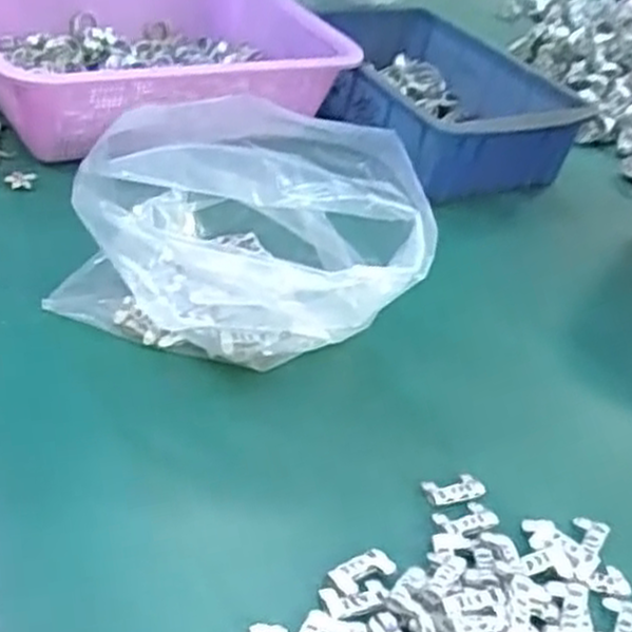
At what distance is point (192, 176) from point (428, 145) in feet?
0.77

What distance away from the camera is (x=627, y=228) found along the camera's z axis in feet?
2.31

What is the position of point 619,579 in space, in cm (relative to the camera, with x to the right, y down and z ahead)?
(14.1, 12.3, 40.0)

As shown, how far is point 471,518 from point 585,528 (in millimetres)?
59

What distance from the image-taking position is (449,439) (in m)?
0.46

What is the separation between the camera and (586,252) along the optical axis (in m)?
0.65

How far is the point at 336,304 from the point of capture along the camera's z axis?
40.5cm

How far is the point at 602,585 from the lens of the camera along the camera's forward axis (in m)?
0.39

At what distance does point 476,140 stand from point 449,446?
28.9cm

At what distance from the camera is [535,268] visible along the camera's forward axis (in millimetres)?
615

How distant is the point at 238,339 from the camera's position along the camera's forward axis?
440 millimetres

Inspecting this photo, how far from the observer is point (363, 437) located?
0.44 m

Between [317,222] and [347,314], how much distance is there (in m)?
0.09

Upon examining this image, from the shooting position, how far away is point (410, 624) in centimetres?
34.8

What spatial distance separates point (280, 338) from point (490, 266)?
0.720 feet

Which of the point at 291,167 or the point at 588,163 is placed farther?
the point at 588,163

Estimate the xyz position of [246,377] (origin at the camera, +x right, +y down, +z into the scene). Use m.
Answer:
(-0.040, 0.035, 0.468)

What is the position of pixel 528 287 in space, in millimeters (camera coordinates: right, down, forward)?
(146, -20, 591)

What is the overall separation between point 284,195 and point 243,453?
0.14 m

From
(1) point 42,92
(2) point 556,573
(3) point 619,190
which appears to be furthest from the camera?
(3) point 619,190

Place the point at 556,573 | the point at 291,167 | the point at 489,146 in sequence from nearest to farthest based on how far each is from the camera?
the point at 556,573 < the point at 291,167 < the point at 489,146

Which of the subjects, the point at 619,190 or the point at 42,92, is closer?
the point at 42,92
